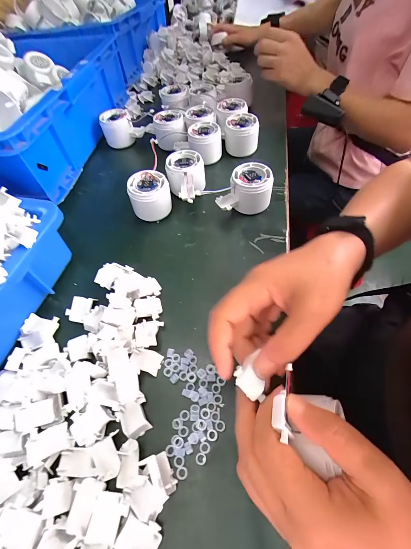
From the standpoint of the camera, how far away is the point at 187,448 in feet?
0.731

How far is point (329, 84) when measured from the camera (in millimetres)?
486

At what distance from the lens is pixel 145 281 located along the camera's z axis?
1.047 feet

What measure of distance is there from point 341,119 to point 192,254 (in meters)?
0.377

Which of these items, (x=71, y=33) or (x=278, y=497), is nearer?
(x=278, y=497)

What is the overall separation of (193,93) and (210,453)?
0.595m

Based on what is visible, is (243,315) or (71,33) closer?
(243,315)

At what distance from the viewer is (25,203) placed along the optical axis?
0.302 metres

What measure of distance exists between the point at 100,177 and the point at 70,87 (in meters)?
0.134

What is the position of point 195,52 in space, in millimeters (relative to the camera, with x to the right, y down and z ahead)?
(-25, -563, 647)

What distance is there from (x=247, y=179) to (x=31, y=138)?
0.300m

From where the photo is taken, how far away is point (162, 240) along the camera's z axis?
1.209 ft

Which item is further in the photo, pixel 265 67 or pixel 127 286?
pixel 265 67

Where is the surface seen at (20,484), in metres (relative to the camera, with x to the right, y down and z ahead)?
(-0.153, 0.173, 0.214)

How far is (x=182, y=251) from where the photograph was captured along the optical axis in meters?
0.354

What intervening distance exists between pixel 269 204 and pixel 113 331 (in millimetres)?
276

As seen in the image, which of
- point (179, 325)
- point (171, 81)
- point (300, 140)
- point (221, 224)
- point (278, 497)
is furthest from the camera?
point (300, 140)

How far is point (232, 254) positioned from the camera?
1.127 ft

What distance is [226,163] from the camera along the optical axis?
0.456m

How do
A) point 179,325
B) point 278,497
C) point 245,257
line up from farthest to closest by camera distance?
point 245,257 → point 179,325 → point 278,497

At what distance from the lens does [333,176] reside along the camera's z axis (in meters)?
0.657

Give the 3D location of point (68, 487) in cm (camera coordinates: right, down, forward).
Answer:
(-11.1, 17.3, 21.0)

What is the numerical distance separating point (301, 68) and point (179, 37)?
1.341ft
